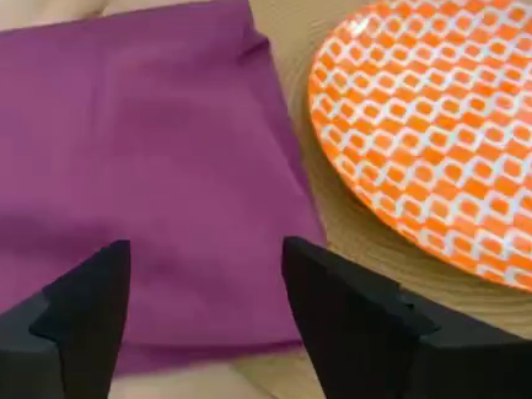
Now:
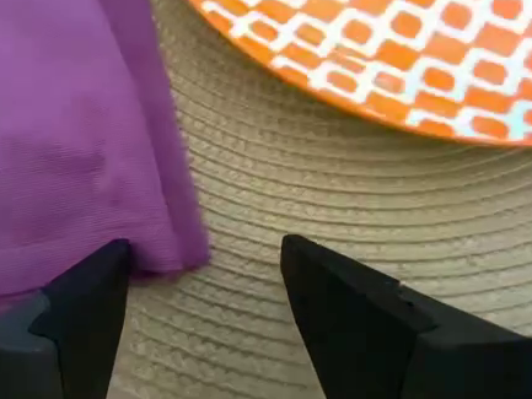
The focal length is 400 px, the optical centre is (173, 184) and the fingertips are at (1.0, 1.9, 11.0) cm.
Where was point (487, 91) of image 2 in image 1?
[522, 257]
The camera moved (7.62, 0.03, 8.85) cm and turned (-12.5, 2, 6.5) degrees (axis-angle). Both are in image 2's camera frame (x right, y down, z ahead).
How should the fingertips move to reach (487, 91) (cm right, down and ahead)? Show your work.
Match in image 1: (522, 257)
Lens distortion: small
Corrected for the turn = (522, 257) rotated by (12.5, -2, -6.5) degrees = (497, 131)
Parallax in y = 131 - 91 = 40 px
Pixels from centre = 131 - 184 = -53 px
Depth = (focal length · move down - pixels from centre · move ahead) / parallax = (400 · 0.03 - (-53) · 8.85) / 40 = (12 - (-469.05)) / 40 = 481.05 / 40 = 12.0 cm
Right of the camera ≈ 9.6 cm
Down from the camera ≈ -2.9 cm
From the fingertips = (right, down, depth) - fingertips = (9.6, -2.9, 12.0) - (1.0, 1.9, 11.0) = (8.6, -4.8, 1.0) cm
Between the fingers? no
